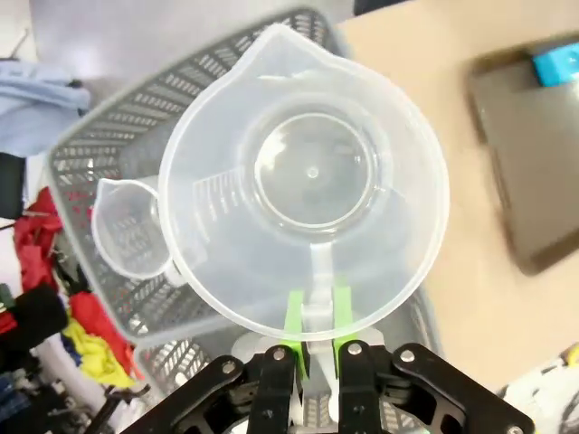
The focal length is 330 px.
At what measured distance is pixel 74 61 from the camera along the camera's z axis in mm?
1250

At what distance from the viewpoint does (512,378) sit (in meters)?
0.42

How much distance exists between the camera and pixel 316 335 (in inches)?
4.31

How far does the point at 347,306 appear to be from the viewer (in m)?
0.12

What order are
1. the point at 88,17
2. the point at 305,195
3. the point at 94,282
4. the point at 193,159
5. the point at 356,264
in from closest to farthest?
1. the point at 193,159
2. the point at 356,264
3. the point at 305,195
4. the point at 94,282
5. the point at 88,17

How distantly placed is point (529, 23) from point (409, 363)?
459 millimetres

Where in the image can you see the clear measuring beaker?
(307, 182)

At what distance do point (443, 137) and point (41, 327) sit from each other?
1458 millimetres

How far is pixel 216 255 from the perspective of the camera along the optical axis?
0.14 meters

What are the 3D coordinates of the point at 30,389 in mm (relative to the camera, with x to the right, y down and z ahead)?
(-1964, 1253, 1653)

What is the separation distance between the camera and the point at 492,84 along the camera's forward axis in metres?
0.32

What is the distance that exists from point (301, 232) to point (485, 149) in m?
0.29

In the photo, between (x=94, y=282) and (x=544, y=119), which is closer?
(x=94, y=282)

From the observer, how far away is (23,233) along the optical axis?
3.884 feet

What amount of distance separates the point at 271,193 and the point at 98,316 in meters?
1.46

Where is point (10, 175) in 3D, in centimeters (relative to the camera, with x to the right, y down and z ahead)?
(-115.8, -19.1, 98.4)

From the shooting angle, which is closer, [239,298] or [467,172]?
[239,298]

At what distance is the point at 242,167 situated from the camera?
0.567ft
